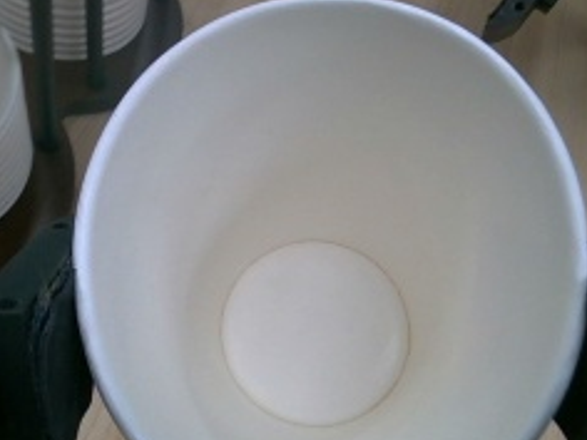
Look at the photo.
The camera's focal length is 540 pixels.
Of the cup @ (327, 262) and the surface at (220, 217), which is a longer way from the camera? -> The cup @ (327, 262).
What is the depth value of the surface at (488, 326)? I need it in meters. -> Approx. 0.089 m.
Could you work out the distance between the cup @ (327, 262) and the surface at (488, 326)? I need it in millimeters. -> Approx. 43 mm.
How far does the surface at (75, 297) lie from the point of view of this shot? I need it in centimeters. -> Approx. 7.2 cm.
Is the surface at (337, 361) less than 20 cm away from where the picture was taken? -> Yes.
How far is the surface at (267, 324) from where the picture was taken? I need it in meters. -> Approx. 0.120 m.
